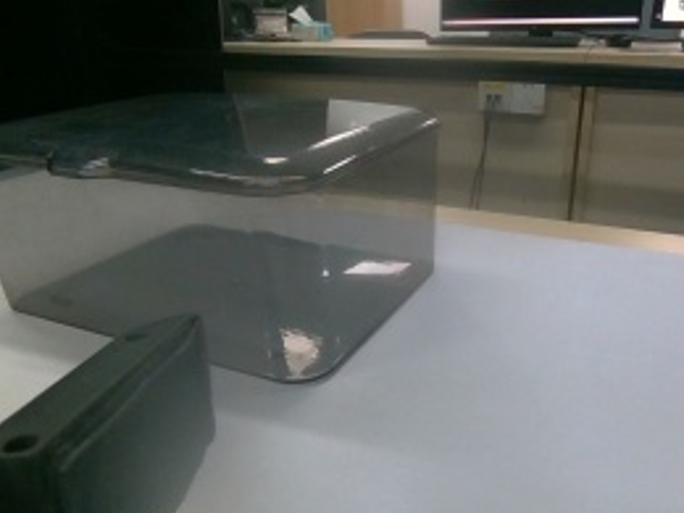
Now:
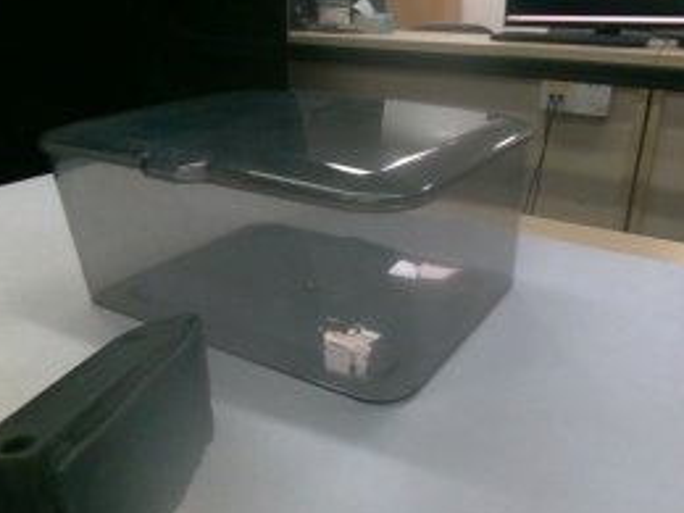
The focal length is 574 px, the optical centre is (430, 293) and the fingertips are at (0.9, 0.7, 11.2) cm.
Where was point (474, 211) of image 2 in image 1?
[387, 196]
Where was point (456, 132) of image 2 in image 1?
[367, 122]
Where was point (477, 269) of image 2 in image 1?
[398, 256]
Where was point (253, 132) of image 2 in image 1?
[162, 129]
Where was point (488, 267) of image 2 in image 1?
[409, 253]
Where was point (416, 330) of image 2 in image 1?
[334, 313]
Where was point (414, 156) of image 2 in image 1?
[320, 143]
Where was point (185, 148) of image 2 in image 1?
[90, 146]
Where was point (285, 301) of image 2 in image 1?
[203, 293]
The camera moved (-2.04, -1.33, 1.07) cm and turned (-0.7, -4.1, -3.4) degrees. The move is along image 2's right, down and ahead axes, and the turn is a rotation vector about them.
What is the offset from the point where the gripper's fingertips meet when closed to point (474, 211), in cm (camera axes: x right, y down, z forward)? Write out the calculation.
Match in image 1: (387, 196)
Lens distortion: small
With the camera's turn undone = (387, 196) rotated by (0.7, 4.1, 3.4) degrees = (434, 188)
Disparity in x = 434 − 474 = -40 px
Pixels from centre = 434 − 430 = 4 px
Depth = (focal length × move right − pixels from centre × move ahead) ÷ disparity = (574 × (-2.04) − 4 × 1.07) ÷ (-40) = (-1170.96 − 4.28) ÷ (-40) = -1175.24 ÷ (-40) = 29.4 cm
Right of the camera = (x − centre x) × depth ÷ focal length = (474 − 430) × 29.4 ÷ 574 = 2.3 cm
Down from the camera = (y − centre y) × depth ÷ focal length = (211 − 293) × 29.4 ÷ 574 = -4.2 cm
From the fingertips = (right, down, depth) − fingertips = (2.3, -4.2, 29.4) − (0.9, 0.7, 11.2) = (1.4, -4.9, 18.2) cm
Between the fingers? no
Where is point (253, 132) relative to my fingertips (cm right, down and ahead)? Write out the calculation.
Match in image 1: (162, 129)
Lens distortion: small
With the camera's turn undone = (162, 129) rotated by (0.7, 4.1, 3.4) degrees = (220, 112)
Disparity in x = 220 − 253 = -33 px
Pixels from centre = 220 − 430 = -210 px
Depth = (focal length × move right − pixels from centre × move ahead) ÷ disparity = (574 × (-2.04) − (-210) × 1.07) ÷ (-33) = (-1170.96 − (-224.7)) ÷ (-33) = -946.26 ÷ (-33) = 28.7 cm
Right of the camera = (x − centre x) × depth ÷ focal length = (253 − 430) × 28.7 ÷ 574 = -8.8 cm
Down from the camera = (y − centre y) × depth ÷ focal length = (132 − 293) × 28.7 ÷ 574 = -8.0 cm
From the fingertips = (right, down, depth) − fingertips = (-8.8, -8.0, 28.7) − (0.9, 0.7, 11.2) = (-9.7, -8.7, 17.5) cm
Between the fingers? no
